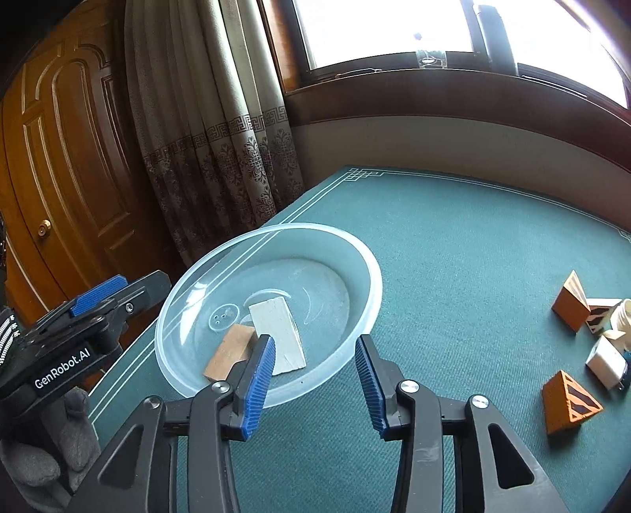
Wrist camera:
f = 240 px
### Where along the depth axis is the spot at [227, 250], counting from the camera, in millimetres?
297

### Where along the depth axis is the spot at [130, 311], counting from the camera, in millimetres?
103

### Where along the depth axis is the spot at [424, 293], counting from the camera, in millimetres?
213

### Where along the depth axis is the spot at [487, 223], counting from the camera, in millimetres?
269

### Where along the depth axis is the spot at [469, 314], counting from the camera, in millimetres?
181

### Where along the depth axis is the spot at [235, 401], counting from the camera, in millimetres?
71

